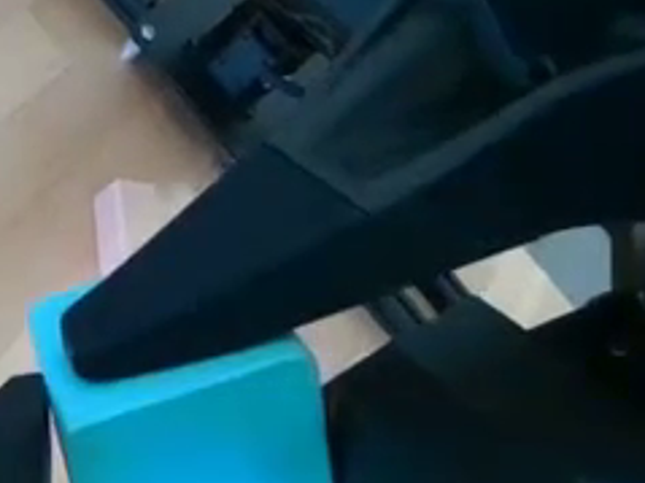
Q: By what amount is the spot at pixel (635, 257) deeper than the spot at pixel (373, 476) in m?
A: ~0.059 m.
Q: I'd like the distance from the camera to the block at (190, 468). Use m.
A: ~0.102 m.
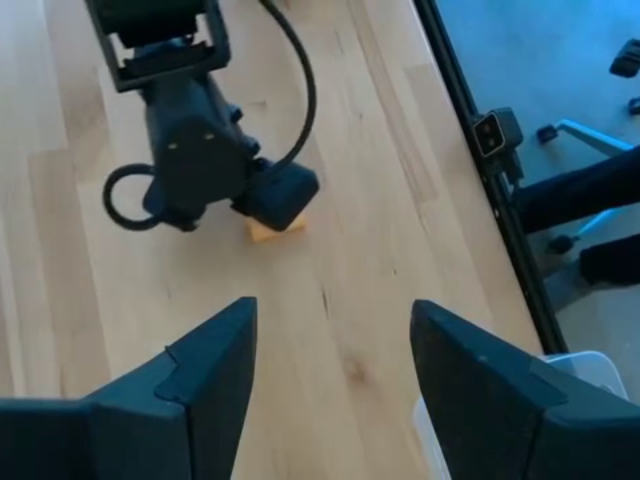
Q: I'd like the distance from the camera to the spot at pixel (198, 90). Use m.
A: ~0.302 m.
